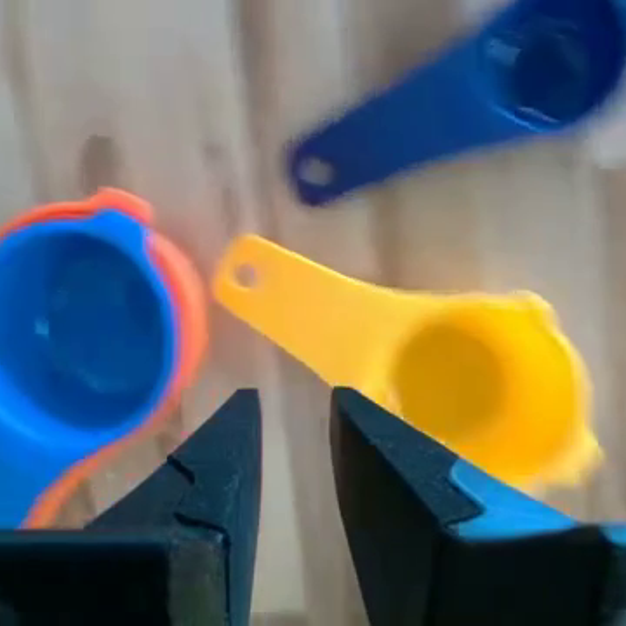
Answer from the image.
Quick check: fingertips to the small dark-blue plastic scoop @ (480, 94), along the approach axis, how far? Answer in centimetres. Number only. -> 11.8
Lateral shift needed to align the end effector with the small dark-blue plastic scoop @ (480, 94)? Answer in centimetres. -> right 7.2
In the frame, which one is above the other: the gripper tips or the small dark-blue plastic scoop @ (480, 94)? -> the small dark-blue plastic scoop @ (480, 94)
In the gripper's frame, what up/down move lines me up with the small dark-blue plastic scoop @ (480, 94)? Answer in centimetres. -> up 5.9
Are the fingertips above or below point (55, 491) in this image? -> above
